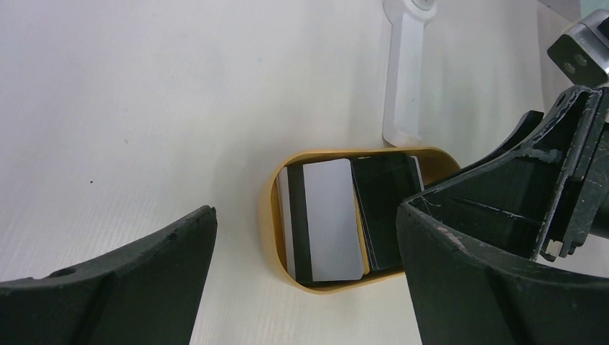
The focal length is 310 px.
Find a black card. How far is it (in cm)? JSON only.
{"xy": [388, 182], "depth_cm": 25.1}
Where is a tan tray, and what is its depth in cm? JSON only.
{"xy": [438, 164], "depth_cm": 29.2}
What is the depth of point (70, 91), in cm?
21.8
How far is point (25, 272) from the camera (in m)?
0.186
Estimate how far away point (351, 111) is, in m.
0.305
